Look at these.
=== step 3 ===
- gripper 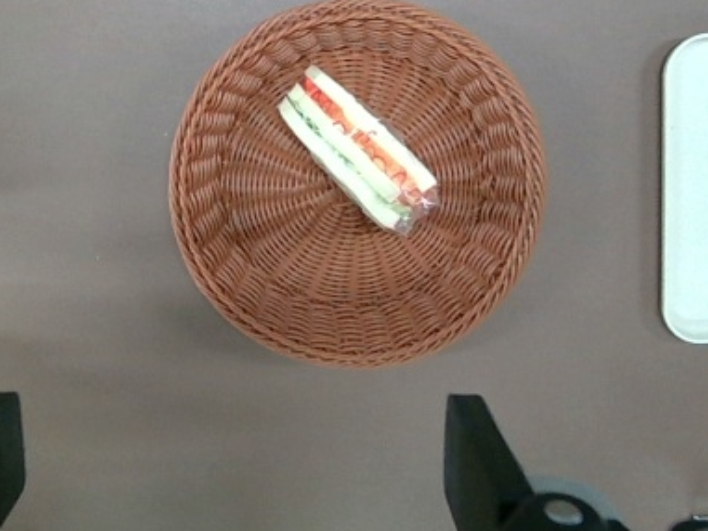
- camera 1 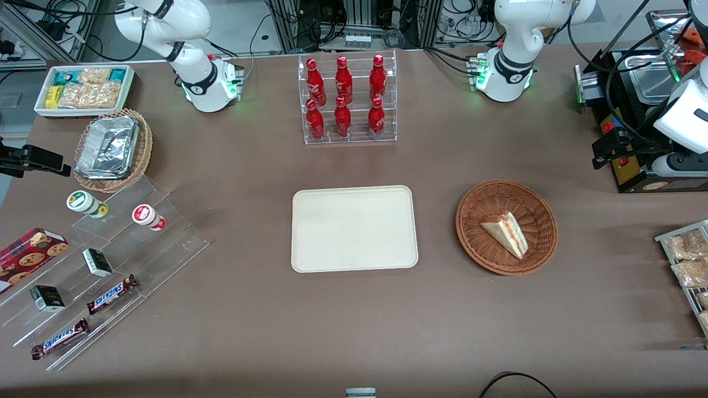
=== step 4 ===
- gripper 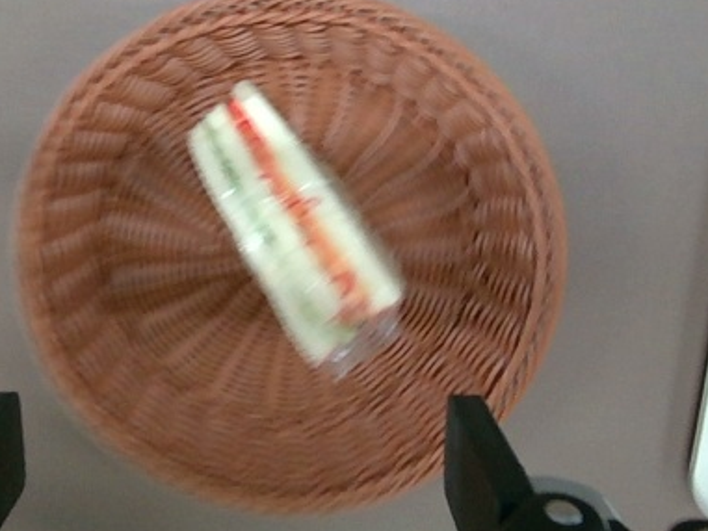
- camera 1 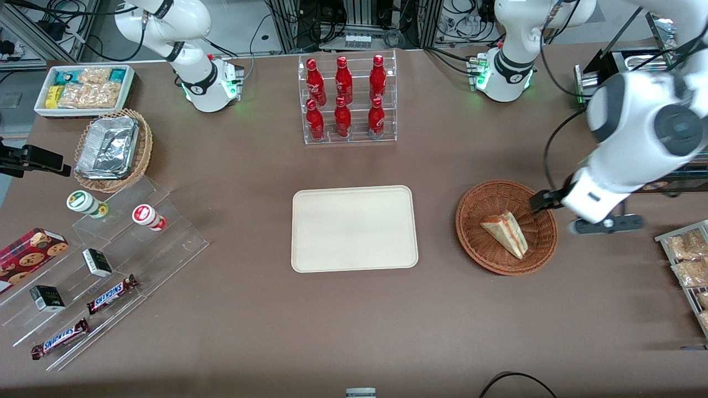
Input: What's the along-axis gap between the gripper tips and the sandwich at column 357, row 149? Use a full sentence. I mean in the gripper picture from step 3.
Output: The approach depth from the fingertips to the sandwich at column 357, row 149 is about 35.6 centimeters.
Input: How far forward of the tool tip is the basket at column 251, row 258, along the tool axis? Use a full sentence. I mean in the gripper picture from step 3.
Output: The forward offset of the basket at column 251, row 258 from the gripper's fingertips along the gripper's pointing direction is 44.0 centimeters.
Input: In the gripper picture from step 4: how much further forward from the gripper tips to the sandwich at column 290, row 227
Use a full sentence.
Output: Along the gripper's pointing direction, the sandwich at column 290, row 227 lies ahead of the fingertips by 17.0 centimeters.
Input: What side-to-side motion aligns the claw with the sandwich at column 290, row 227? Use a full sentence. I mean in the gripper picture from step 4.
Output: The horizontal offset in the image from the tool tip to the sandwich at column 290, row 227 is 1.2 centimeters to the right.
